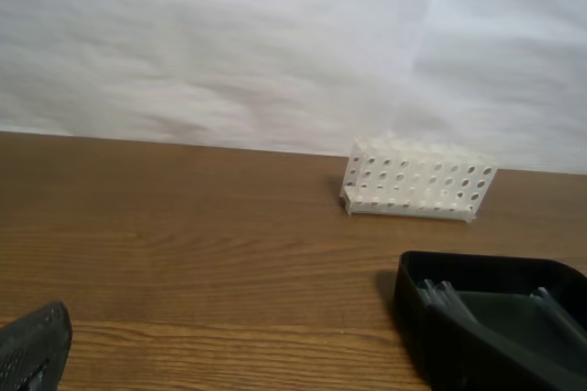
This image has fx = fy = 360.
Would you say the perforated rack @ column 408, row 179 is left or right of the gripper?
Right.
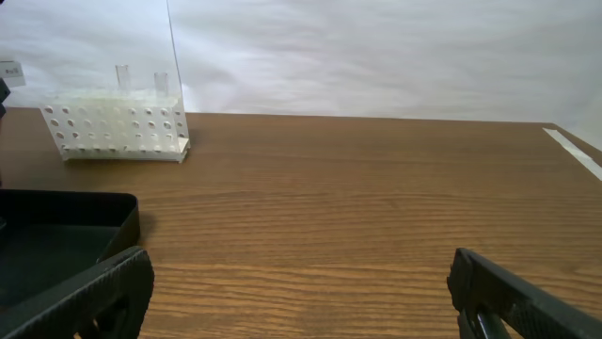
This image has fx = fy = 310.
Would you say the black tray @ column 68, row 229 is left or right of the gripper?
Left.
